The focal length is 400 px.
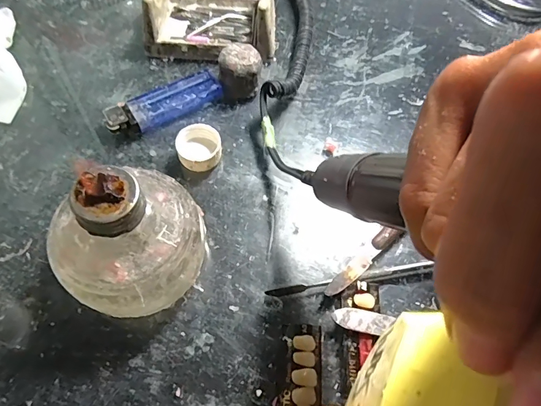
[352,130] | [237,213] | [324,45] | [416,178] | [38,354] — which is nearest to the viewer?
[416,178]

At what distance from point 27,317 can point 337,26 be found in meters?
0.31

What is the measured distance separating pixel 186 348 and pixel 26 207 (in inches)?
5.29

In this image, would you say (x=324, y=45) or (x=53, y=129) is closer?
(x=53, y=129)

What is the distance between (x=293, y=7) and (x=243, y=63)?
10.6 cm

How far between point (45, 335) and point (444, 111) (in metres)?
0.22

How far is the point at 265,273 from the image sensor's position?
0.24 meters

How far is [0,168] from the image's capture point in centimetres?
25.6

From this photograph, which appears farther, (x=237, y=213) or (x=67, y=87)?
(x=67, y=87)

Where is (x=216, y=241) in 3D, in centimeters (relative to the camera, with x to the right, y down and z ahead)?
(-3.3, 2.3, 24.3)

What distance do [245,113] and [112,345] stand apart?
175 mm

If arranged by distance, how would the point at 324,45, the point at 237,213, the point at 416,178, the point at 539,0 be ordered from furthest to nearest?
the point at 539,0, the point at 324,45, the point at 237,213, the point at 416,178

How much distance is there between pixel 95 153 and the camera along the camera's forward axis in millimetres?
268

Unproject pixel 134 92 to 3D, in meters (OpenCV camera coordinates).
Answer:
(-0.101, -0.082, 0.296)

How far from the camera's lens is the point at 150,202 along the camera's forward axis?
195 mm

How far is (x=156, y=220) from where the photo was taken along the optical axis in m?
0.19

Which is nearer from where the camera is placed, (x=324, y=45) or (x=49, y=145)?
(x=49, y=145)

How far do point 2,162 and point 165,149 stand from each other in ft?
0.34

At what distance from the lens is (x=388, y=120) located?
0.30 meters

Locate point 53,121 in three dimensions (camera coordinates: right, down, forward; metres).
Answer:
(-0.152, -0.057, 0.278)

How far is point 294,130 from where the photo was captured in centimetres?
28.7

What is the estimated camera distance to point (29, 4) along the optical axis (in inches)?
12.96

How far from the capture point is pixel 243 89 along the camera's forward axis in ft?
0.95
